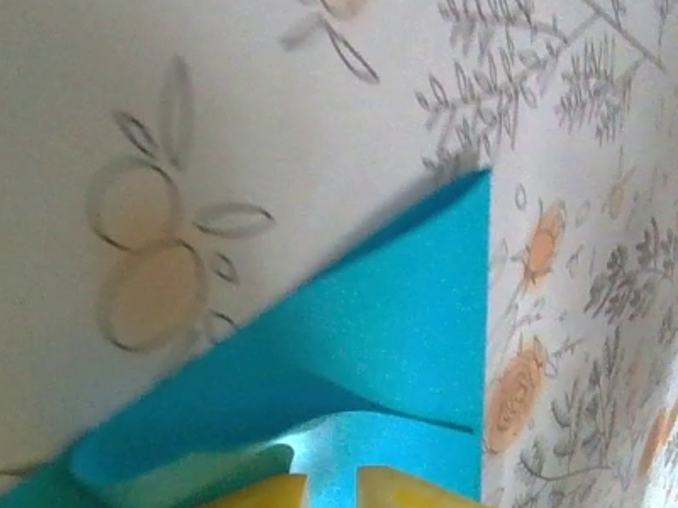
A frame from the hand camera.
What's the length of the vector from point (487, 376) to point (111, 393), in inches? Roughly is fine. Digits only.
4

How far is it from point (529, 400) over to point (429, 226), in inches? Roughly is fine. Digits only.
3

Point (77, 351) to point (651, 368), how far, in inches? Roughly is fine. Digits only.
11

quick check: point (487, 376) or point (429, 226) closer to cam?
point (429, 226)

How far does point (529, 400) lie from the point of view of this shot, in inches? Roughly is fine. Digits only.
7

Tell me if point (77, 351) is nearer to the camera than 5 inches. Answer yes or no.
Yes.

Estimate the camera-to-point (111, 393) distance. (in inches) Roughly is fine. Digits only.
3

